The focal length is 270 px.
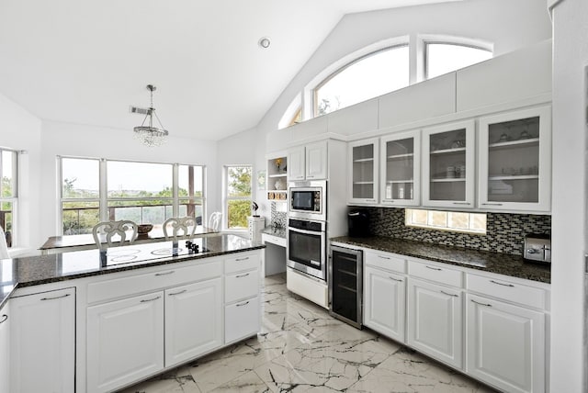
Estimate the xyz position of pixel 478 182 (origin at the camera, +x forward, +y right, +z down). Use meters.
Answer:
(2.29, 1.55, -0.12)

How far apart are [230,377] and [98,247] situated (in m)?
2.29

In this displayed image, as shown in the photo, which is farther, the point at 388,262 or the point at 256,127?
the point at 256,127

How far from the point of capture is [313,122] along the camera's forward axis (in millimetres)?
4016

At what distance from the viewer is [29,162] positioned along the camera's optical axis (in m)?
4.20

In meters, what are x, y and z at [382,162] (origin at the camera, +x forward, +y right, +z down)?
(3.02, 0.98, -0.37)

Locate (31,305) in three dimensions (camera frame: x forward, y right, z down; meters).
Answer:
(1.57, -1.51, 0.63)

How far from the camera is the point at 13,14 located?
103 inches

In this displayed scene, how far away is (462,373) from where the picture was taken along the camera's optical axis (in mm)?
2141

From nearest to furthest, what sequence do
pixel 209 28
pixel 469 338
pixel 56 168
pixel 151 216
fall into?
pixel 469 338
pixel 209 28
pixel 56 168
pixel 151 216

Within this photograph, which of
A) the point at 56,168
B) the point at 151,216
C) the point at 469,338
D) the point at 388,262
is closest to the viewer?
the point at 469,338

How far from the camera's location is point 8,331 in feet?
4.88

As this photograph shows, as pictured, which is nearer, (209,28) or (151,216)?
(209,28)

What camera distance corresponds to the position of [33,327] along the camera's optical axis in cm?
158

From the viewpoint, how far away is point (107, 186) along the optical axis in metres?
5.04

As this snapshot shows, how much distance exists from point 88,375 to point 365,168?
9.97 feet

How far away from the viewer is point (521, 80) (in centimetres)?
215

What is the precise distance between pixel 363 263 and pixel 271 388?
1.43 meters

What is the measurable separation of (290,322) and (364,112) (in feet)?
8.70

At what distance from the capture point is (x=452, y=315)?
7.13 ft

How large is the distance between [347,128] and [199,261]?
2446 mm

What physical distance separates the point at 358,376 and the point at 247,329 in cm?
105

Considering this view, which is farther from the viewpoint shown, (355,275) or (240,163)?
(240,163)
